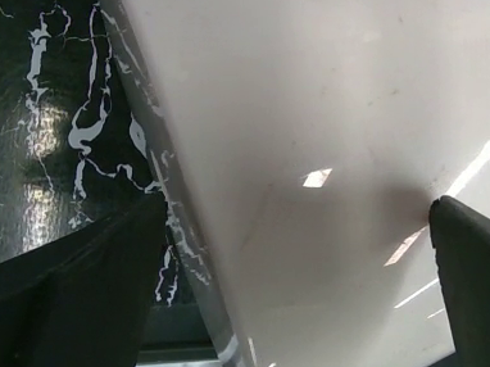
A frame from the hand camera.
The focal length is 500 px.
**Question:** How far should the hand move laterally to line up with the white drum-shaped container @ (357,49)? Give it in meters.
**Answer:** Right by 0.017 meters

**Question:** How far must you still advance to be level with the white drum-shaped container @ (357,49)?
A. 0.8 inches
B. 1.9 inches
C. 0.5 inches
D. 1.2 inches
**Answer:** D

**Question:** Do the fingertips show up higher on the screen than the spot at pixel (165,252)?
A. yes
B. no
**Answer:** A

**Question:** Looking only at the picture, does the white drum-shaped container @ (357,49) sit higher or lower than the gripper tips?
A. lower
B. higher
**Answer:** B

